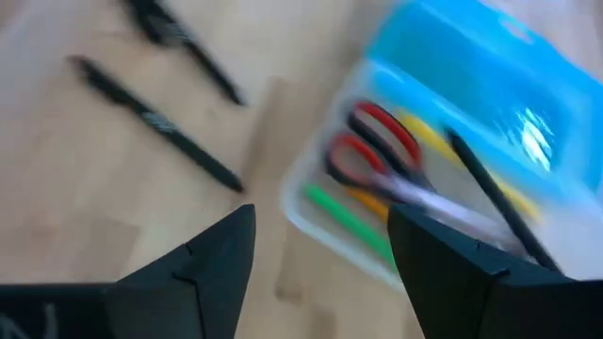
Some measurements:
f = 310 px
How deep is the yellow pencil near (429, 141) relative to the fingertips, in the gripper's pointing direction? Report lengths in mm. 135 mm
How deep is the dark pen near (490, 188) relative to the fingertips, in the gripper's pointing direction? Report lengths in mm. 107 mm
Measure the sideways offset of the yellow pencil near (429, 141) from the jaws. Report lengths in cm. Right 9.0 cm
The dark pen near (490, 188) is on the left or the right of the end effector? Right
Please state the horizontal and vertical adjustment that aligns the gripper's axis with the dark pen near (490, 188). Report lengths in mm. Right 128 mm / down 36 mm
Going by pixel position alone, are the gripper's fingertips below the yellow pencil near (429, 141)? Yes
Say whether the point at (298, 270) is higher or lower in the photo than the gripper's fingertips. Lower
